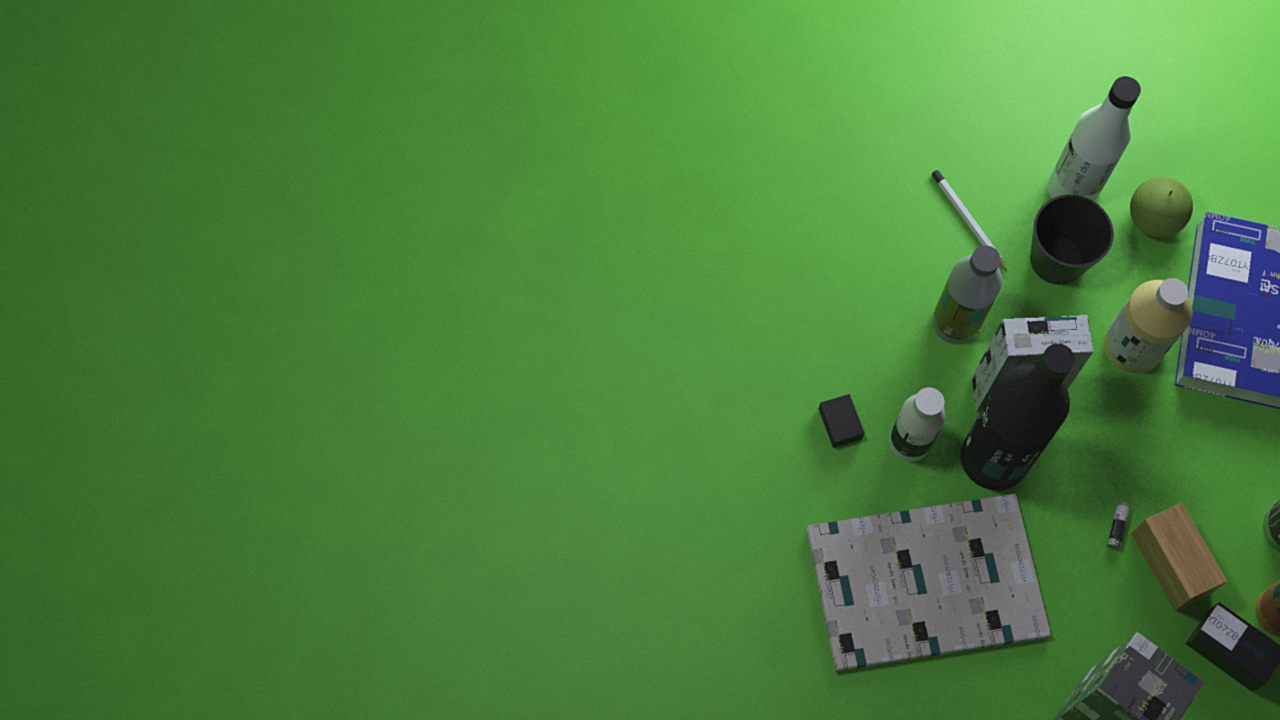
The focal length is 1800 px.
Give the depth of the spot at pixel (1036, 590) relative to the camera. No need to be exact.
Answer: 191 cm
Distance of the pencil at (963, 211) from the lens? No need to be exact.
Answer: 207 cm
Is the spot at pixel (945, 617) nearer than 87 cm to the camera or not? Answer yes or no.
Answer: no
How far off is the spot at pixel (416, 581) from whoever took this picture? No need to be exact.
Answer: 191 cm
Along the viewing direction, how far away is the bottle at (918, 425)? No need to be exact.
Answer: 188 cm
